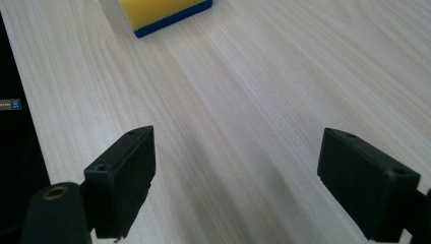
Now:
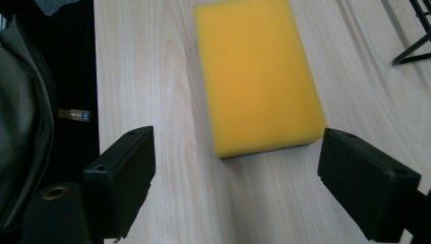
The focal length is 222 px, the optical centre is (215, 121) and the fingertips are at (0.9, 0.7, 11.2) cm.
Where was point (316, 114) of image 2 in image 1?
out of view
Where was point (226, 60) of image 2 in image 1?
out of view
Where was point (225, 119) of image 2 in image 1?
out of view
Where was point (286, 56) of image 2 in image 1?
out of view
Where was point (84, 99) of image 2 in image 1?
[12, 90]
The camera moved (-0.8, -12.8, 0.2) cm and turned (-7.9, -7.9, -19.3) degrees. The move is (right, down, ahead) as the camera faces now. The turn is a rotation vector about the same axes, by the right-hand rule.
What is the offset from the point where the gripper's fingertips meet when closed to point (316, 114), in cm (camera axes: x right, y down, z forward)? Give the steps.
In image 1: out of view, so can't triangulate
Estimated depth ≈ 13.2 cm
Right of the camera = (x - centre x) · depth / focal length = (316 - 215) · 13.2 / 222 = 6.0 cm
Down from the camera = (y - centre y) · depth / focal length = (114 - 121) · 13.2 / 222 = -0.4 cm
From the fingertips = (right, down, depth) - fingertips = (6.0, -0.4, 13.2) - (0.9, 0.7, 11.2) = (5.1, -1.1, 2.0) cm
Between the fingers? no
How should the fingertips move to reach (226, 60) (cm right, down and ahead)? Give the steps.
In image 1: out of view, so can't triangulate
Estimated depth ≈ 14.6 cm
Right of the camera = (x - centre x) · depth / focal length = (226 - 215) · 14.6 / 222 = 0.7 cm
Down from the camera = (y - centre y) · depth / focal length = (60 - 121) · 14.6 / 222 = -4.0 cm
From the fingertips = (right, down, depth) - fingertips = (0.7, -4.0, 14.6) - (0.9, 0.7, 11.2) = (-0.2, -4.7, 3.4) cm
Between the fingers? no
